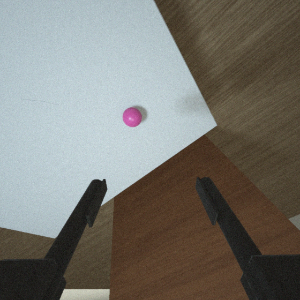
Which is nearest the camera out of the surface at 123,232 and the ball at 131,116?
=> The ball at 131,116
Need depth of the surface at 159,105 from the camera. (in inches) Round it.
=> 12 inches
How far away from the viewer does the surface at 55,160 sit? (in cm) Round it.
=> 35 centimetres
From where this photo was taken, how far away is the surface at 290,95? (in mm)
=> 1174 millimetres
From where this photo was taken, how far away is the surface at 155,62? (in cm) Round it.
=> 26 centimetres
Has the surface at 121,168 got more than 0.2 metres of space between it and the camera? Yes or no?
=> Yes
